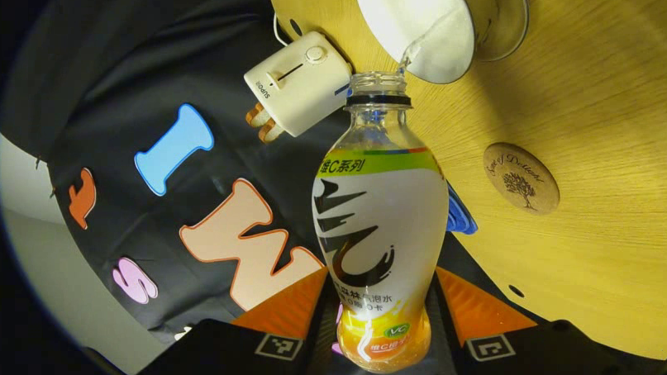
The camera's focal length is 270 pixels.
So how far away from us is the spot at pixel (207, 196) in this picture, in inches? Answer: About 28.4 inches from the camera.
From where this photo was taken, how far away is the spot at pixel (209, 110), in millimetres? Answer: About 682 millimetres from the camera.
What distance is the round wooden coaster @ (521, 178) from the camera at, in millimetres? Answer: About 217 millimetres from the camera.
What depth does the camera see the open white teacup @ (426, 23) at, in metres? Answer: Estimated at 0.108 metres.
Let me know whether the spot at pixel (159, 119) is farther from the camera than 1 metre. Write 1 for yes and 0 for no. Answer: 0
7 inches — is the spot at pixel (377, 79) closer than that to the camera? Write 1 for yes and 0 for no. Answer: 1
